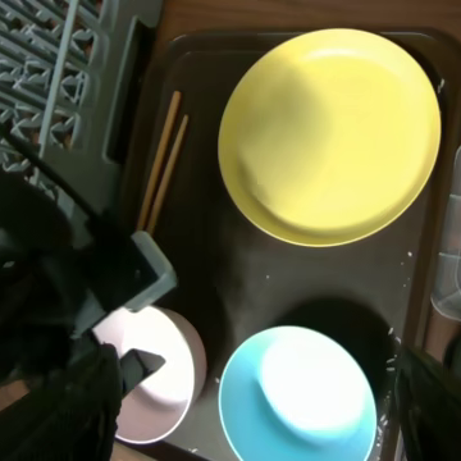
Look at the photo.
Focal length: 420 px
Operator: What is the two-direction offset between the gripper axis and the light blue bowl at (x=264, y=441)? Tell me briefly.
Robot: I'd say 0.8 cm to the right and 22.2 cm down.
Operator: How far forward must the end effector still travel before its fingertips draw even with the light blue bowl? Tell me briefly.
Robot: Still 16.0 cm.
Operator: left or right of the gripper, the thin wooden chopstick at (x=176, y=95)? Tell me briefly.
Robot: It's left for the thin wooden chopstick at (x=176, y=95).
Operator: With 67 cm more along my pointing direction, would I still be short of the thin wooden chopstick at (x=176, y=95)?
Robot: no
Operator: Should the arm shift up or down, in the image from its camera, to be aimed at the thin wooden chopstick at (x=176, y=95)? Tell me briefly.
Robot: Up, as the camera sees it.
